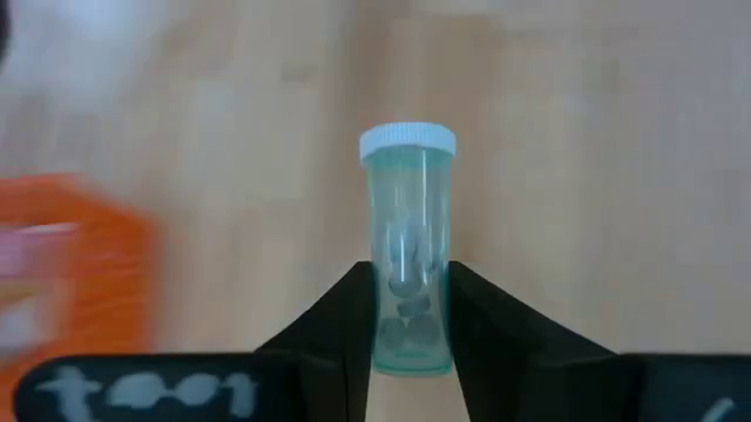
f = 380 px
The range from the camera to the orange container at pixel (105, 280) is 7 in.
